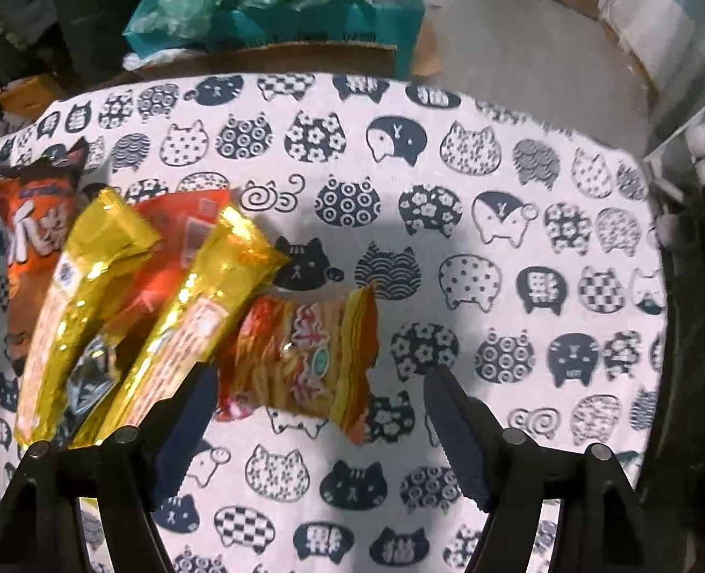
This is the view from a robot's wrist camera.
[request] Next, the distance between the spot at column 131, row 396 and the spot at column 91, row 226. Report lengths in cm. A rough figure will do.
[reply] 9 cm
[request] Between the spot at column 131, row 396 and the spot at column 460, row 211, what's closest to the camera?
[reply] the spot at column 131, row 396
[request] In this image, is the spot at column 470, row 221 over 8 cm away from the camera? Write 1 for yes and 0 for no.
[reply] 1
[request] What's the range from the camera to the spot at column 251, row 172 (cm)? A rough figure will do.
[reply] 21 cm
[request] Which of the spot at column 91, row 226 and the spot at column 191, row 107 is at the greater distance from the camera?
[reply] the spot at column 191, row 107
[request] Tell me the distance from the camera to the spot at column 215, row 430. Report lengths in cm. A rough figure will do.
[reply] 19 cm
